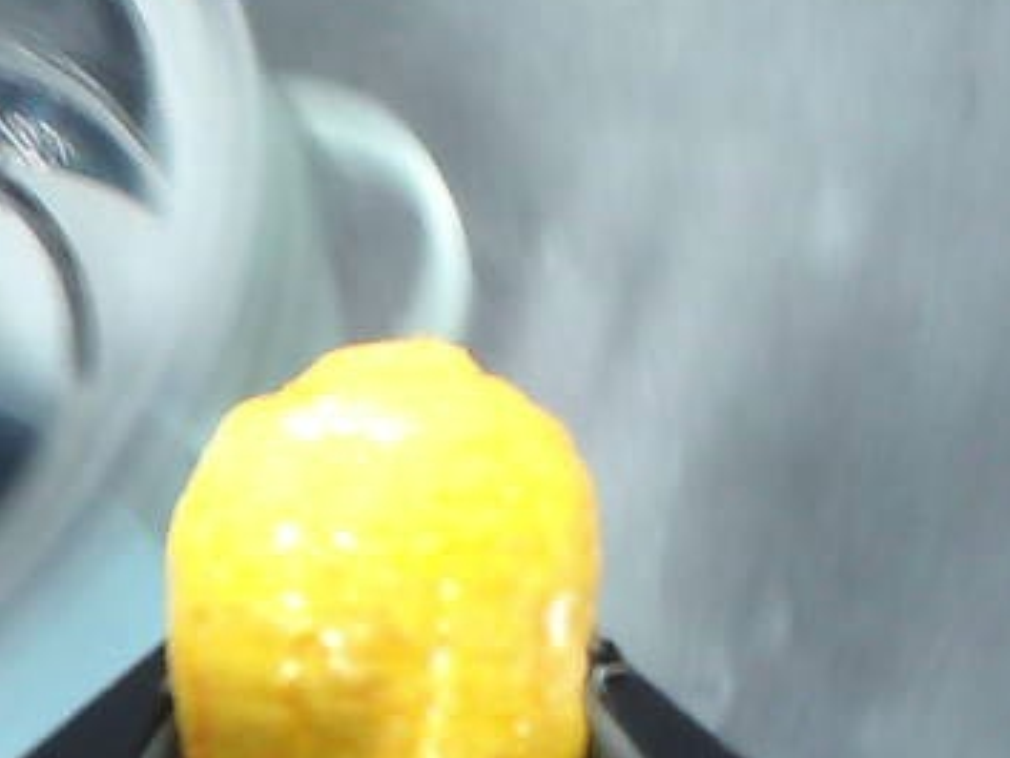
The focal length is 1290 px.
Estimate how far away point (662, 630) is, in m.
0.316
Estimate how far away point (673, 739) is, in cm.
10.6
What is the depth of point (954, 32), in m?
0.367
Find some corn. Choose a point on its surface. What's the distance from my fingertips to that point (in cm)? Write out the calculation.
Where the fingertips would meet: at (379, 661), depth ≈ 13.4 cm
Corn: at (387, 524), depth ≈ 9.5 cm
Forward = object depth − fingertip depth = 9.5 − 13.4 = -3.9 cm
Right of the fingertips ≈ 0.1 cm
Down from the fingertips ≈ -1.8 cm
Distance = √(forward² + right² + down²) = √((-3.9)² + 0.1² + (-1.8)²) = 4.3 cm
